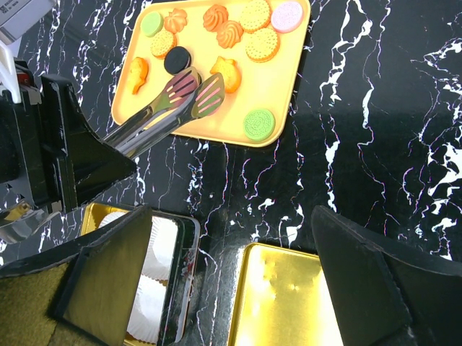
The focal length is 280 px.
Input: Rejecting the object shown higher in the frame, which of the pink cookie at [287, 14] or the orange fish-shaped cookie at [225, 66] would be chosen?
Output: the orange fish-shaped cookie
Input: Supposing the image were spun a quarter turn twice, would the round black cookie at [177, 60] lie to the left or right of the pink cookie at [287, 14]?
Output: right
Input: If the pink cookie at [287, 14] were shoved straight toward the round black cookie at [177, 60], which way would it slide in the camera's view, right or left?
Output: left
